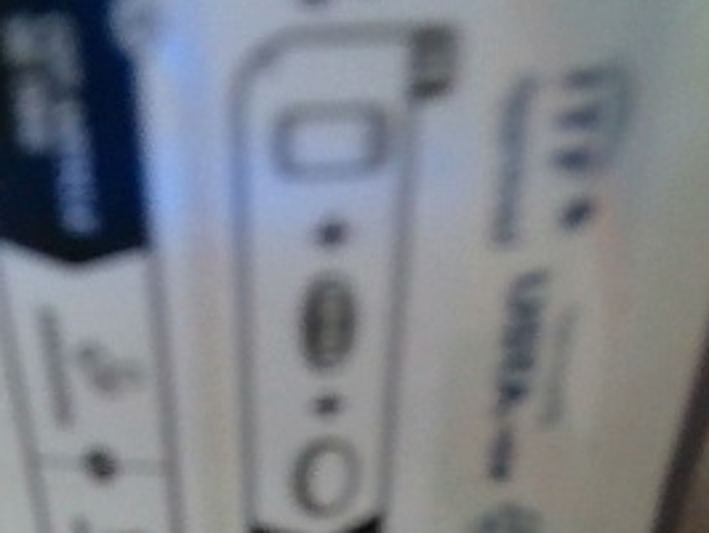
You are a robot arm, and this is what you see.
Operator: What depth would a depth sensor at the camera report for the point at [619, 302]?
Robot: 6.1 centimetres
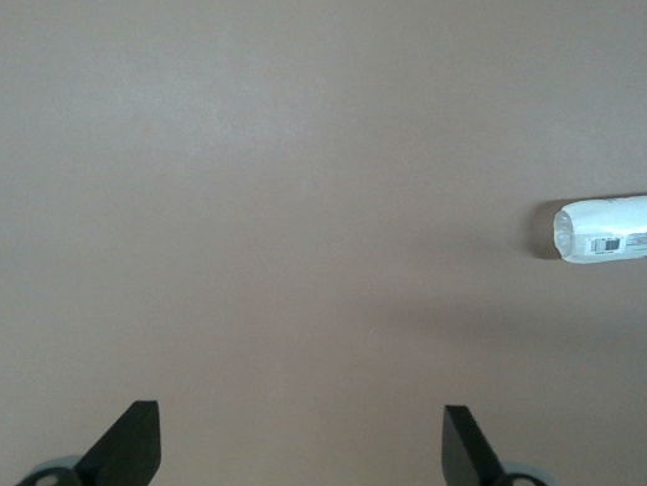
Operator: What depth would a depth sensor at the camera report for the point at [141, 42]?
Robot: 59.8 centimetres
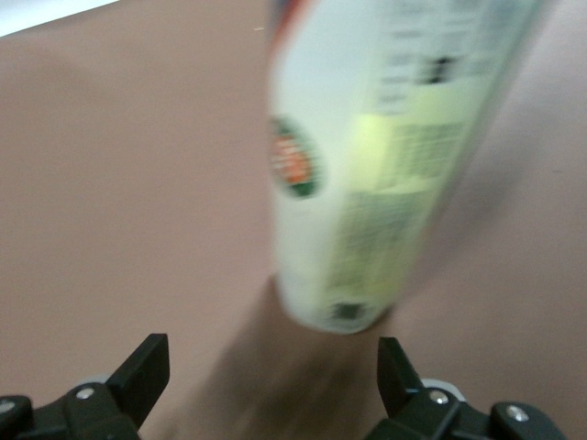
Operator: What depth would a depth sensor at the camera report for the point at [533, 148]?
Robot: 31.6 centimetres
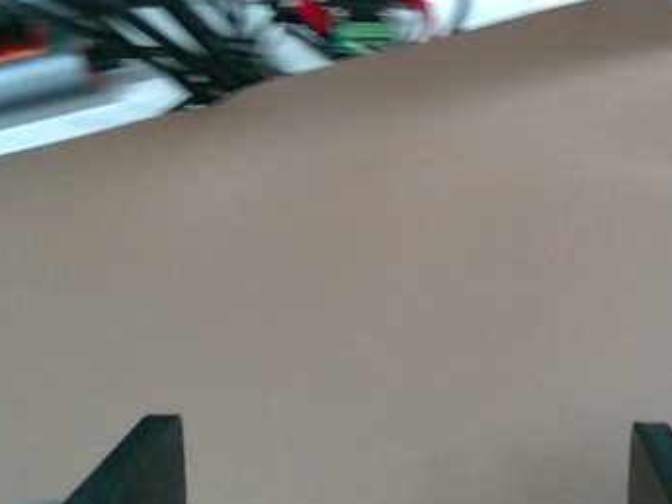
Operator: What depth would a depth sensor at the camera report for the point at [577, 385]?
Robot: 31.5 centimetres
